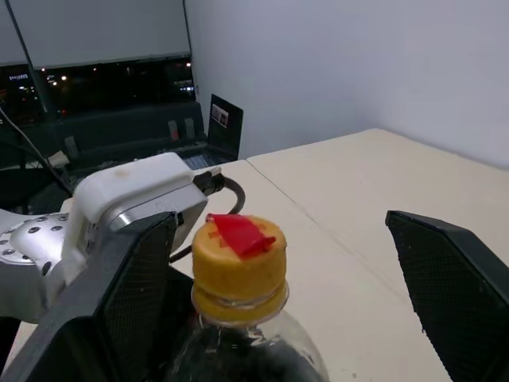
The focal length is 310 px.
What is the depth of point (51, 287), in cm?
17.3
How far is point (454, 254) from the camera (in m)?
0.070
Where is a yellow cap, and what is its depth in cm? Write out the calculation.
Pixel: (227, 278)
Opposite edges: (193, 268), (285, 268)
Span in the image = 285 - 193 = 92 px
Physical span ≈ 2.7 cm
Distance from the camera = focal length · physical span / span in the image = 310 · 2.7 / 92 = 9.1 cm
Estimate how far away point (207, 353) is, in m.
0.098
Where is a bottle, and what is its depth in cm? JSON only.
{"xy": [242, 338], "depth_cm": 9.5}
